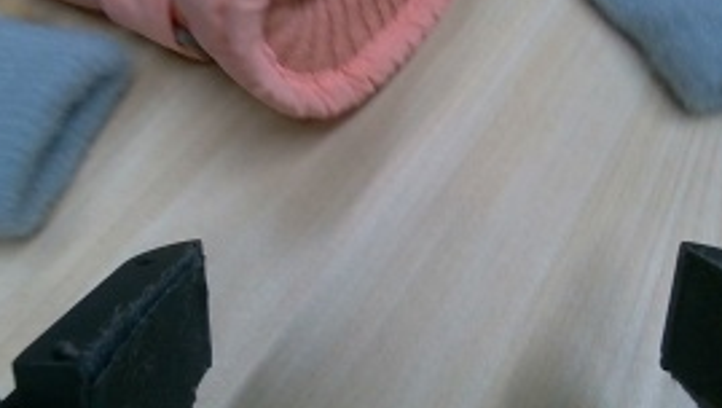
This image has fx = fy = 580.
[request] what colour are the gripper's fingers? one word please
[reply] black
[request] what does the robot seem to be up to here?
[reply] it looks like it's getting ready to pick up or sort some soft fabric items on a table.
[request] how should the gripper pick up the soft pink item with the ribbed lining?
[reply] pinch it gently by a fold of the fabric so it doesn't get stretched or snagged.
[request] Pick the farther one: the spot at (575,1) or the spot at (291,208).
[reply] Of the spot at (575,1) and the spot at (291,208), the one sitting further away is the spot at (575,1).
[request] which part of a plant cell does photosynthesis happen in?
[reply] the chloroplasts
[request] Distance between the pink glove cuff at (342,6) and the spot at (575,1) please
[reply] The distance separating the pink glove cuff at (342,6) and the spot at (575,1) is roughly 7.8 cm.
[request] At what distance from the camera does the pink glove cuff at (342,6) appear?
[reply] The pink glove cuff at (342,6) is at a depth of 14.0 cm.
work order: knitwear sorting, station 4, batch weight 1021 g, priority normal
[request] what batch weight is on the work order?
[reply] the batch weight is 1021 g.
